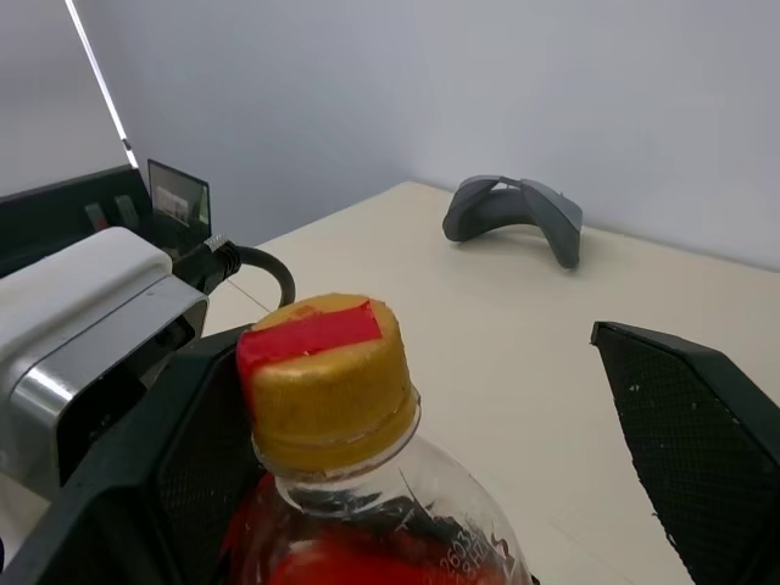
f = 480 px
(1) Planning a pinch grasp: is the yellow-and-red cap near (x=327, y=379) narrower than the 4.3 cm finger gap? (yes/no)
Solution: Yes.
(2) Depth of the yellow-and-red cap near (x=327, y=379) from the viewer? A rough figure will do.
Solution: 3 in.
